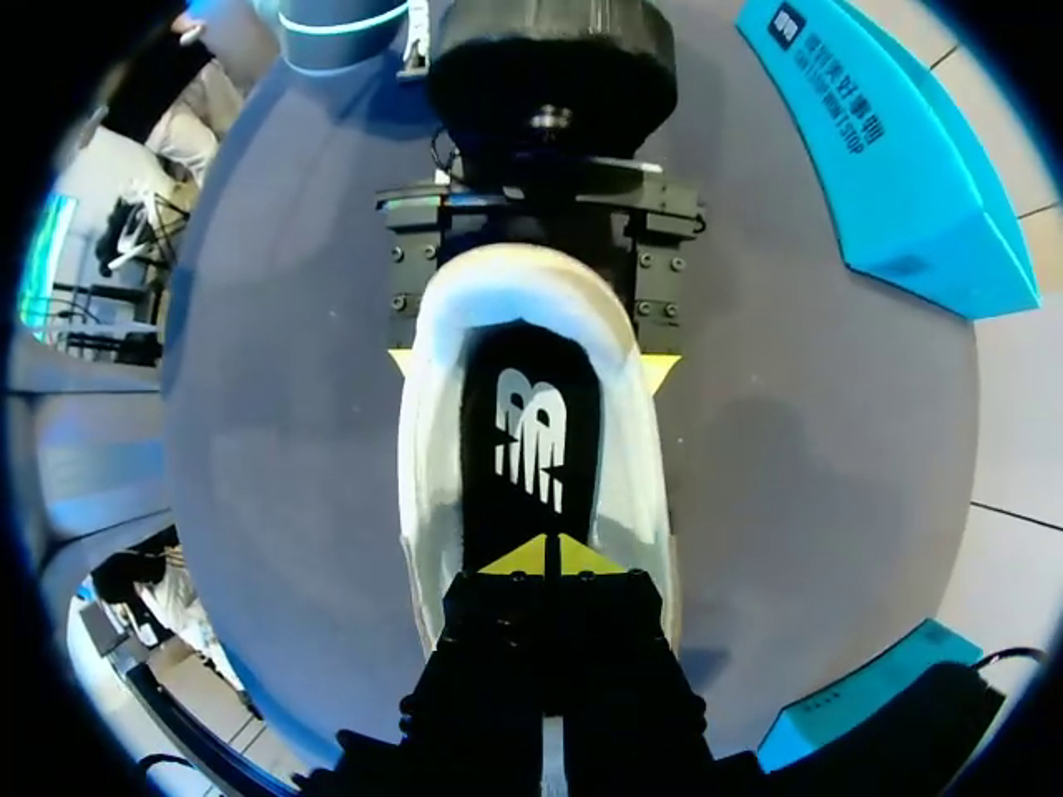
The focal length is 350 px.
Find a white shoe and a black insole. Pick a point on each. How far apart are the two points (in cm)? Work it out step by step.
White shoe: pixel (529, 439), depth ~ 14.2 cm
Black insole: pixel (533, 391), depth ~ 13.9 cm
Difference across the image ~ 2.0 cm
Depth difference = 14.2 - 13.9 = 0.3 cm
Distance = sqrt(difference across the image**2 + depth difference**2) = sqrt(2.0**2 + 0.3**2) = 2.0 cm
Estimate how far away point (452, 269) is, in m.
0.071
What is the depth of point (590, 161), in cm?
10.6
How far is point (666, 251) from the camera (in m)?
0.129
